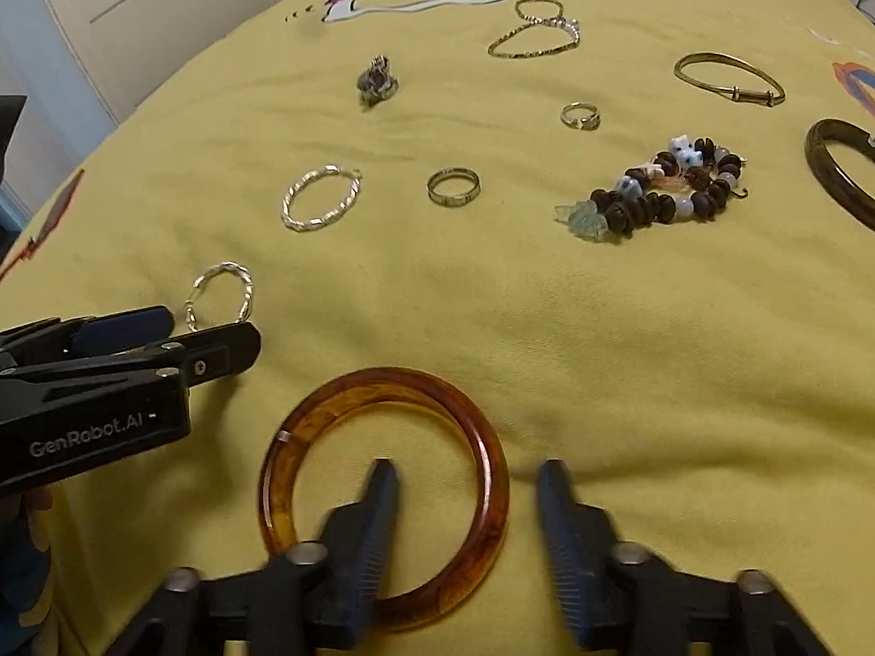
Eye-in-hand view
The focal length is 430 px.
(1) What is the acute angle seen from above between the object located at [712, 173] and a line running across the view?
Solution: ~28°
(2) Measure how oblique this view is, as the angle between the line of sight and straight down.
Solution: ~35°
